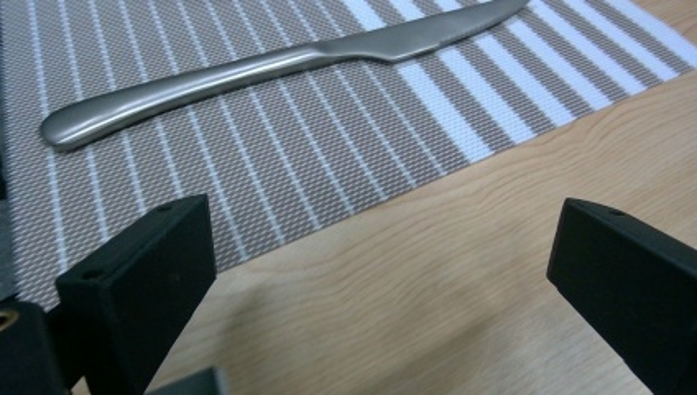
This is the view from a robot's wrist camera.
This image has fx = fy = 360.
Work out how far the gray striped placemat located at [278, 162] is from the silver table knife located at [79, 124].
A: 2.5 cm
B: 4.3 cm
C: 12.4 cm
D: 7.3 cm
D
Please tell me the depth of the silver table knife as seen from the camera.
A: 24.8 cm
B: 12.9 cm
B
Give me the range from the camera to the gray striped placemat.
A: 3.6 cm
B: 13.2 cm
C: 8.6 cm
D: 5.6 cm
B
